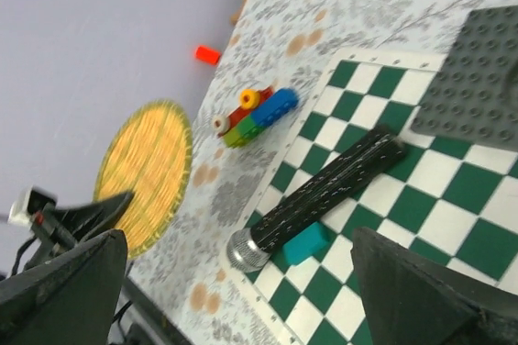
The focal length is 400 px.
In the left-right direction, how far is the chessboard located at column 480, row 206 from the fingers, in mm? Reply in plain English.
To be in line with the chessboard located at column 480, row 206, the fingertips should slide 189 mm to the right.
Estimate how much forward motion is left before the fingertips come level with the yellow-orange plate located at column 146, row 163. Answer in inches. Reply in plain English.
The remaining forward travel before the fingers are even with the yellow-orange plate located at column 146, row 163 is 8.8 in.
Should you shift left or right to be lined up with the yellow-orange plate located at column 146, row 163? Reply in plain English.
From the hand's current position, the yellow-orange plate located at column 146, row 163 is to the left.
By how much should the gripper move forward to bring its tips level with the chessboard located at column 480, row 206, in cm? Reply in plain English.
The along-axis distance from the fingertips to the chessboard located at column 480, row 206 works out to 10.5 cm.
